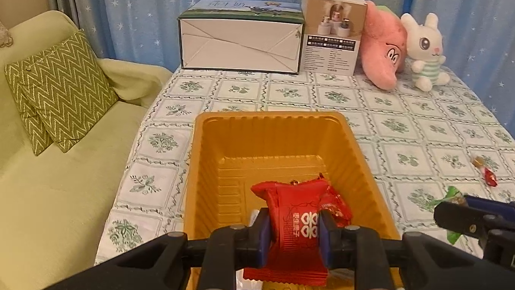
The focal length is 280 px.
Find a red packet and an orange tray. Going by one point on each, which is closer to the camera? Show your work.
Red packet: pixel (294, 205), depth ≈ 14.6 cm
Orange tray: pixel (239, 150), depth ≈ 41.5 cm
Depths: 14.6 < 41.5
Answer: red packet
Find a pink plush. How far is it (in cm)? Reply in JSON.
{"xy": [384, 35], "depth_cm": 62.1}
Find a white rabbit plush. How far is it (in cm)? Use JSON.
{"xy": [424, 40], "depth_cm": 59.0}
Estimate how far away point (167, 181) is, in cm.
36.9
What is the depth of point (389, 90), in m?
0.636
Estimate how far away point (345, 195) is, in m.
0.366
